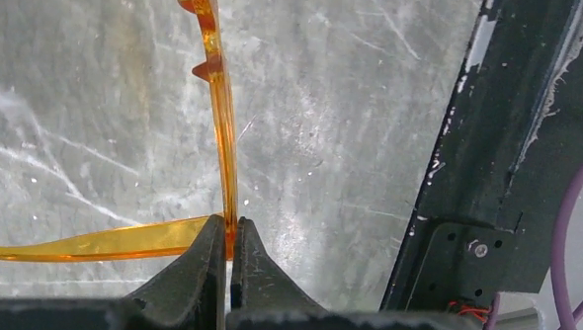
the spot at (x=38, y=194)/the spot at (x=574, y=152) closer to camera: the spot at (x=38, y=194)
the black base rail at (x=525, y=112) range from camera: 30.3 cm
depth offset the spot at (x=211, y=234) relative to the spot at (x=167, y=298): 4.1 cm
range to the spot at (x=265, y=111): 25.8 cm
